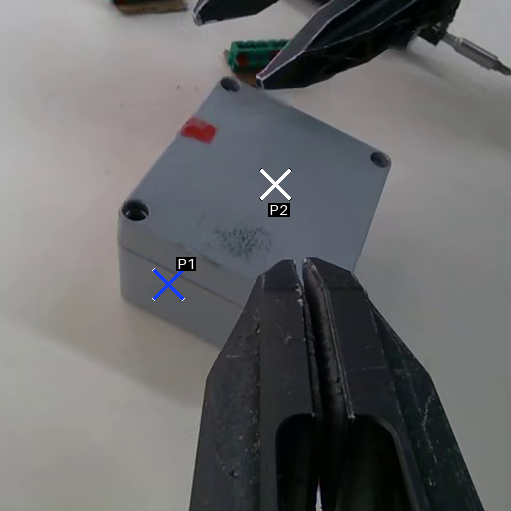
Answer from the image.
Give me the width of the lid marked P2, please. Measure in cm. 7.1
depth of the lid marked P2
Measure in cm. 15.7
